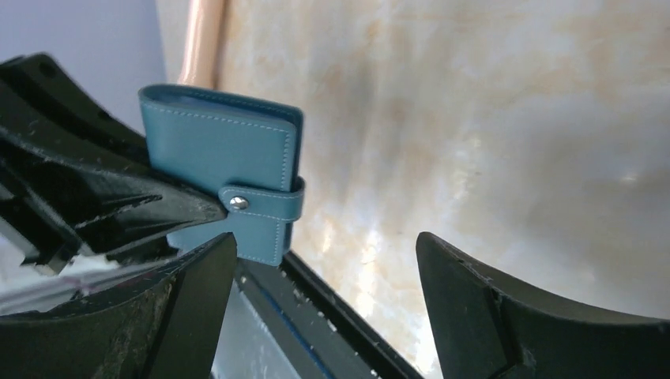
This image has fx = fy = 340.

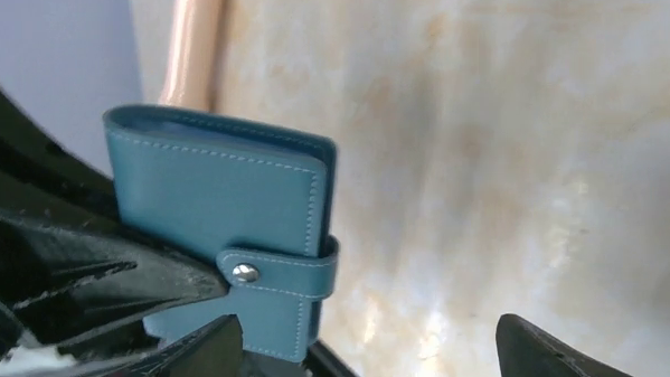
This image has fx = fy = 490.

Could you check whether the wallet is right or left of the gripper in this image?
left
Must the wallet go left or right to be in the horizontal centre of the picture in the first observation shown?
right
